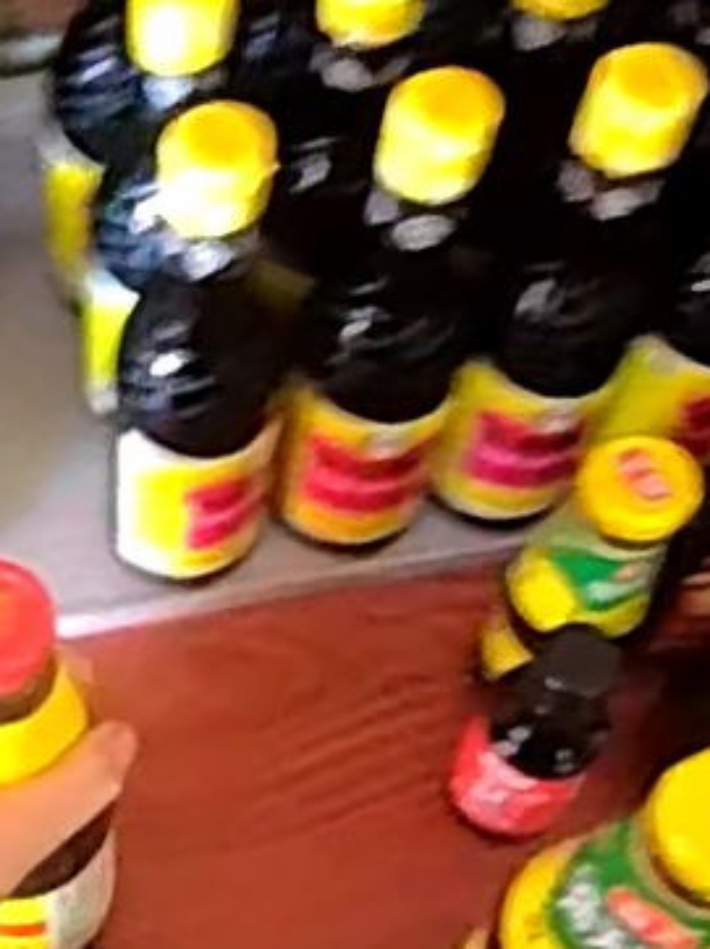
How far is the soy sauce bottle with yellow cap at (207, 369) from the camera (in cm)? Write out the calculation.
Endpoints: (198, 105), (195, 581)
Physical size ≈ 17.7 cm
Size in the image = √((198 - 195)² + (581 - 105)²) = 476 px
Focal length ≈ 1660 px
Distance from the camera = focal length · physical size / size in the image = 1660 · 17.7 / 476 = 61.7 cm
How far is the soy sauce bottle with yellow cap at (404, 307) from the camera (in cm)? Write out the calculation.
Endpoints: (447, 65), (336, 549)
Physical size ≈ 18.8 cm
Size in the image = √((447 - 336)² + (549 - 65)²) = 497 px
Distance from the camera = focal length · physical size / size in the image = 1660 · 18.8 / 497 = 62.8 cm
